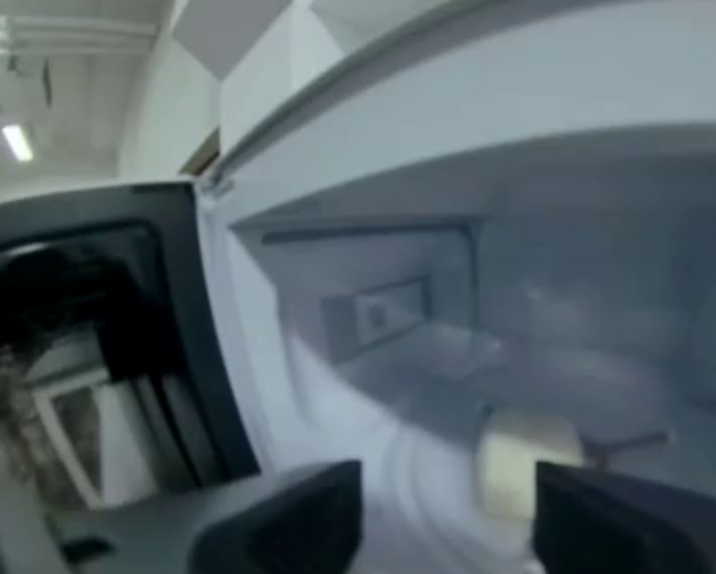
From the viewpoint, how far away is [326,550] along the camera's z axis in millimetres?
69

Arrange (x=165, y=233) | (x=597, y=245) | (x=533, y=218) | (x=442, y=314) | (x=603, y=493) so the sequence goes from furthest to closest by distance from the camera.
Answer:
(x=442, y=314) → (x=533, y=218) → (x=597, y=245) → (x=165, y=233) → (x=603, y=493)

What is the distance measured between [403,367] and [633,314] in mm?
227

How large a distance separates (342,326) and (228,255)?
10.7 cm

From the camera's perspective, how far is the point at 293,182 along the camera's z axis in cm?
11.1

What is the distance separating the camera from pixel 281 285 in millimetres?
188

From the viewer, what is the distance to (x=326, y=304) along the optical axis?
0.746 feet

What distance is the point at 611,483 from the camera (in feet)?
0.154

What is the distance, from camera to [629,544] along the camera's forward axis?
3.0cm

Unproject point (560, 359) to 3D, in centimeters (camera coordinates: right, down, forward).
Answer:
(20.5, 7.3, 26.2)

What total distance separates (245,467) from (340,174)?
0.191 metres

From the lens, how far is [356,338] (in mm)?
254

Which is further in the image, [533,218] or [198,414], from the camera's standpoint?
[533,218]

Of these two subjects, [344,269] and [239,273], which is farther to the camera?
[344,269]

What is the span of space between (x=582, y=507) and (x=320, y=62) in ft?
2.479

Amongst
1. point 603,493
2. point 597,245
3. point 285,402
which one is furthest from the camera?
point 597,245

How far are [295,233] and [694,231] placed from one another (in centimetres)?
30.6

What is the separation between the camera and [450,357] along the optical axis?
314mm

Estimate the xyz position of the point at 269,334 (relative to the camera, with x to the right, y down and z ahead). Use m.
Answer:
(-0.053, 0.027, 0.182)

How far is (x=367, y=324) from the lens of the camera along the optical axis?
262mm

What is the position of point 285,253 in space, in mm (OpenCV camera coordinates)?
(-43, -20, 187)

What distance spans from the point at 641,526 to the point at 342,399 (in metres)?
0.214
